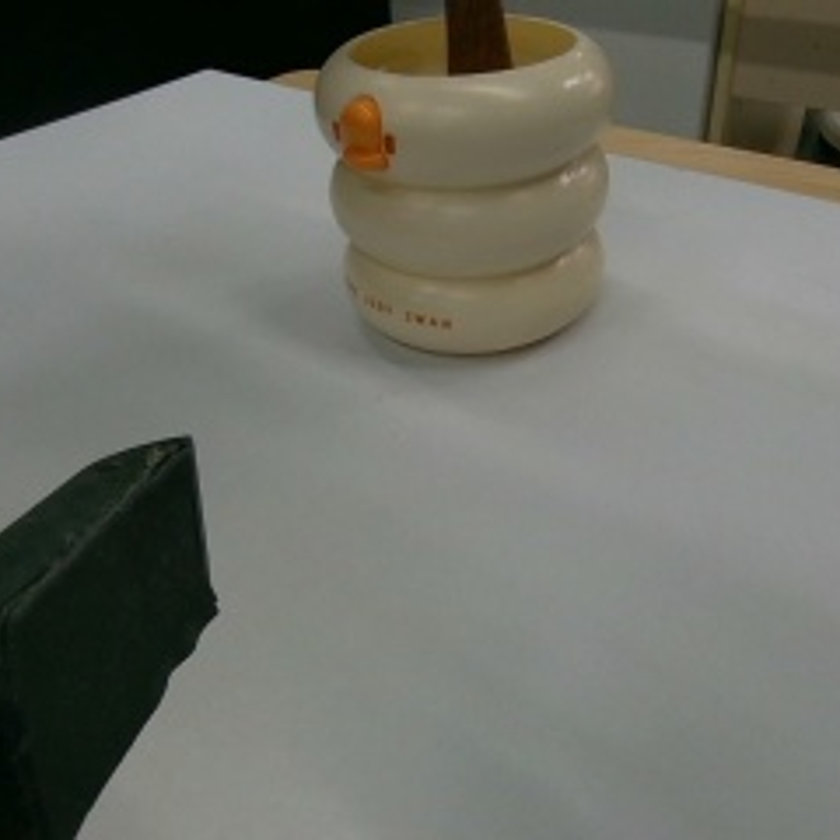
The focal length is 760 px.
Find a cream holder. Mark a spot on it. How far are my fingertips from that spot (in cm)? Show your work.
Where the fingertips would meet: at (538, 464), depth: about 11.2 cm
Cream holder: at (470, 166), depth: about 23.7 cm
Ahead = object depth - fingertip depth = 23.7 - 11.2 = 12.5 cm
Right of the fingertips: about -1.1 cm
Down from the fingertips: about -8.5 cm
Straight-line distance = sqrt(ahead^2 + right^2 + down^2) = sqrt(12.5^2 + (-1.1)^2 + (-8.5)^2) = 15.2 cm
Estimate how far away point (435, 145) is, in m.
0.23
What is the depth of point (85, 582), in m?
0.07
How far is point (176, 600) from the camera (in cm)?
8.1
